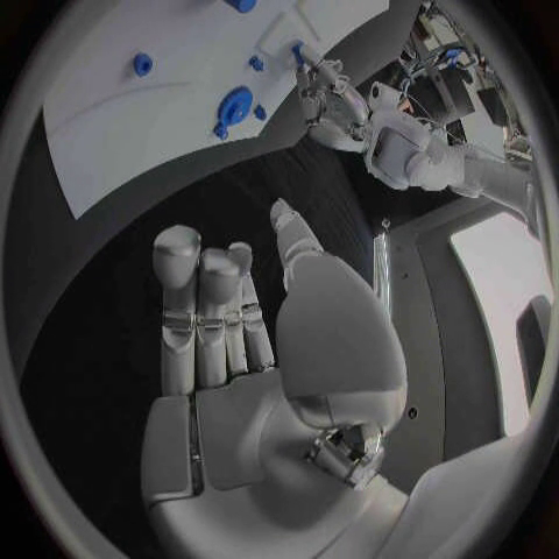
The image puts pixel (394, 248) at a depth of 86.6 inches.
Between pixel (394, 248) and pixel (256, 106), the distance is 112.7 inches.
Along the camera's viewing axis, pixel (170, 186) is 9.7 inches out.
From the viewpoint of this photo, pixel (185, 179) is 10.8 inches away.
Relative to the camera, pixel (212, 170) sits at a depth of 13.3 inches.
